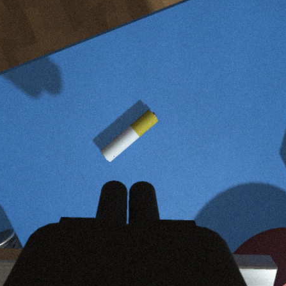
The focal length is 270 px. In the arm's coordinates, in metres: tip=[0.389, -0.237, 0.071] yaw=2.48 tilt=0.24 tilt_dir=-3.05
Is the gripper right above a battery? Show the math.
Battery: at (129, 136)
Going straight down, the gripper lands at: (113, 163)
Gap right in the image ≈ 0.010 m
Gap up in the image ≈ 0.022 m
Image right, in the arm's axes = (cos(yaw), sin(yaw)) = (cos(2.48), sin(2.48)) = (-0.789, 0.614)
Image up, in the arm's axes = (-sin(yaw), cos(yaw)) = (-0.614, -0.789)
Move = gap right × image right + gap up × image up = 0.010 × (-0.789, 0.614) + 0.022 × (-0.614, -0.789) = (-0.021, -0.011) m
Goal = tip + move = (0.389, -0.237) + (-0.021, -0.011) = (0.368, -0.248) m
Length of the move = √((-0.021)² + (-0.011)²) = 0.024 m
Lined up (within 0.02 m)? 0.024 ≥ 0.02, so no
